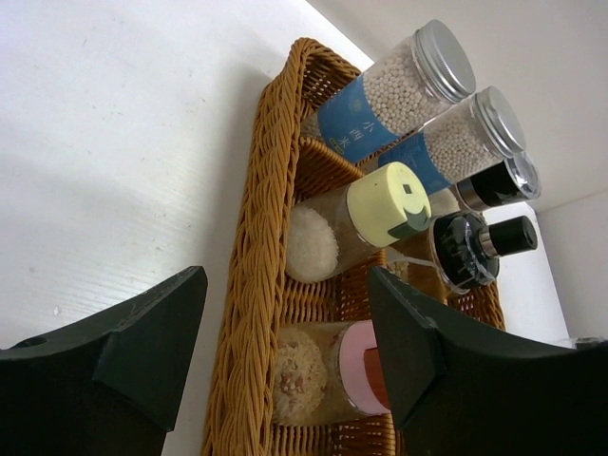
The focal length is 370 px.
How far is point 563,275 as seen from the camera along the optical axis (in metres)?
0.795

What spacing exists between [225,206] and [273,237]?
0.256 ft

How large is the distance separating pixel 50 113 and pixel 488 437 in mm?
265

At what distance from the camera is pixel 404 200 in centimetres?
22.4

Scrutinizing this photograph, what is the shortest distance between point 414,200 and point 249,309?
122 millimetres

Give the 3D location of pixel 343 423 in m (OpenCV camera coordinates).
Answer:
(0.033, 0.135, 0.261)

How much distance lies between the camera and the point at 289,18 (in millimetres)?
434

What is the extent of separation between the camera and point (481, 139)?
0.282 metres

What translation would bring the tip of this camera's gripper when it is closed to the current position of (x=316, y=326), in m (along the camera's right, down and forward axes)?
(0.017, 0.040, 0.076)

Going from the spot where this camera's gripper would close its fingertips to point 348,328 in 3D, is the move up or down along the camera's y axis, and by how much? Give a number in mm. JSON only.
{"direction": "down", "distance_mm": 34}

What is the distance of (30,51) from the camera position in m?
0.227

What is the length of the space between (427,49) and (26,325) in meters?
0.279

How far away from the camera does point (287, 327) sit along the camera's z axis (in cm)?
24.4

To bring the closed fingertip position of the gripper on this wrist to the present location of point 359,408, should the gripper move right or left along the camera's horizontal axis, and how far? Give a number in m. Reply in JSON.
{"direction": "right", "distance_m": 0.035}

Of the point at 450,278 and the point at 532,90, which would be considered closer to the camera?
the point at 450,278

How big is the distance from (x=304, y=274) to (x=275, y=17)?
0.310 m

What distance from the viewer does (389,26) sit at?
522mm

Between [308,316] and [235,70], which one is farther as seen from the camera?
[235,70]

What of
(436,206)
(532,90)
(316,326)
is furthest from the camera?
(532,90)

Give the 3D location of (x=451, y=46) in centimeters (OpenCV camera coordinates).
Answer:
(10.8, -13.1, 25.7)

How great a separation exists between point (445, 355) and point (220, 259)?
0.210 meters

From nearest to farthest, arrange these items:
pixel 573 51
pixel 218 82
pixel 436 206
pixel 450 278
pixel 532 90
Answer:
pixel 450 278 → pixel 218 82 → pixel 436 206 → pixel 573 51 → pixel 532 90

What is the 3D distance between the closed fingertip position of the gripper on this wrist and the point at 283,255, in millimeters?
72

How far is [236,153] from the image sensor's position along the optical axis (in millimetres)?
308

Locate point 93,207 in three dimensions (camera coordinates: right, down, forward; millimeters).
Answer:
(-122, -15, 220)

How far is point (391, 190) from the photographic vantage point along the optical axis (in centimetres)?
21.9
